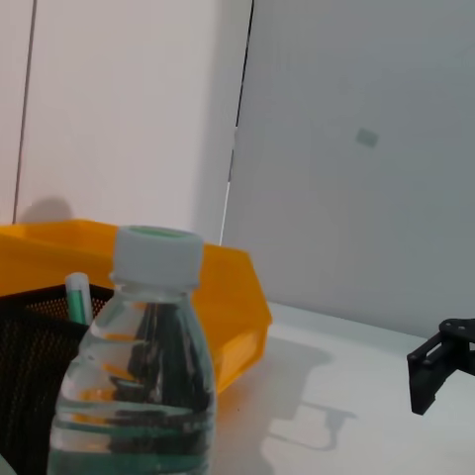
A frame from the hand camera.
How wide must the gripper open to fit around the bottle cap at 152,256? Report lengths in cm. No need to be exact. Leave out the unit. 3
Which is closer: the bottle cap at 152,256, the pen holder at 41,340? bottle cap
